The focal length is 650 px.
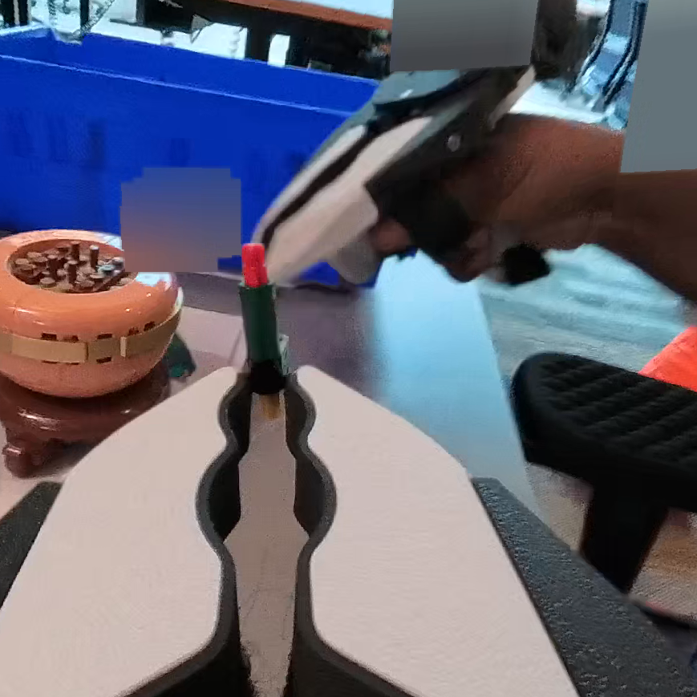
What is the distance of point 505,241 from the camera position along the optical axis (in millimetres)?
321

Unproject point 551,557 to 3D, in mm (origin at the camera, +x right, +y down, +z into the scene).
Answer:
(25, 27, 84)

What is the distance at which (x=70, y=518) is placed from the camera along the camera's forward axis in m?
0.082

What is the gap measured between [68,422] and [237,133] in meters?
0.211

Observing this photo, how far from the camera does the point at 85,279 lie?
0.234 meters

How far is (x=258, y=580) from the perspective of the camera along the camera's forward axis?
8.68 inches

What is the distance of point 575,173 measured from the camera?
0.304 metres

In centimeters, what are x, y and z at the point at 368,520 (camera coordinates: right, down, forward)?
(0.2, 2.4, 8.7)

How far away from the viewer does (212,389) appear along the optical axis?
0.377 ft

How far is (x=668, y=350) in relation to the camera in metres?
1.504

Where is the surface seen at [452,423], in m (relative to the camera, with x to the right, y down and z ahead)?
(0.049, 0.041, 0.339)

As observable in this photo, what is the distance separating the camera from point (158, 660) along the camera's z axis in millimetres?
64

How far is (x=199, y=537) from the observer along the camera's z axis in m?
0.081
